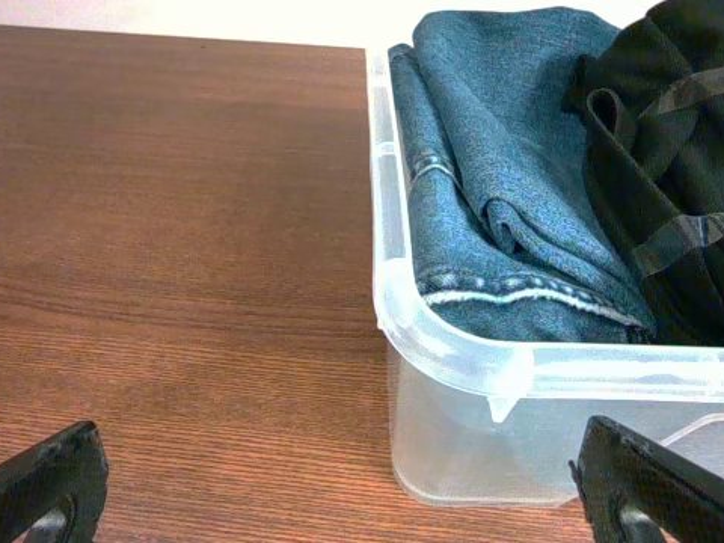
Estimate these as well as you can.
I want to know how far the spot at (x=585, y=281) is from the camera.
16.6 cm

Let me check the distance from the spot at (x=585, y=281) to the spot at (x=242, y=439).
16.6 cm

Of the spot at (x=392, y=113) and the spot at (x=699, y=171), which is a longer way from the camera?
the spot at (x=392, y=113)

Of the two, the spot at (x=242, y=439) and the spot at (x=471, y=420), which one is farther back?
the spot at (x=242, y=439)

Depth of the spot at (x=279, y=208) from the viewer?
35.3 cm

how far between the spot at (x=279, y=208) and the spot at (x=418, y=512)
22.2 cm

